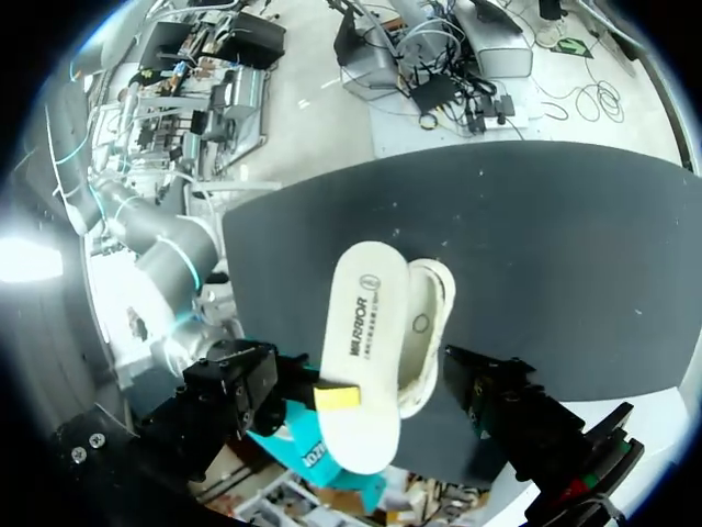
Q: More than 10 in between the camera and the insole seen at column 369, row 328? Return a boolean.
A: False
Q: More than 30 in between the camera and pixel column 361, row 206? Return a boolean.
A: False
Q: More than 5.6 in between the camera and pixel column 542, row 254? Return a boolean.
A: True
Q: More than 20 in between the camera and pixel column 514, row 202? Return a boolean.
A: False
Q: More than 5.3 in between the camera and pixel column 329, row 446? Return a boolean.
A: True
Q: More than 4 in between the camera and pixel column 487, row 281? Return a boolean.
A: True
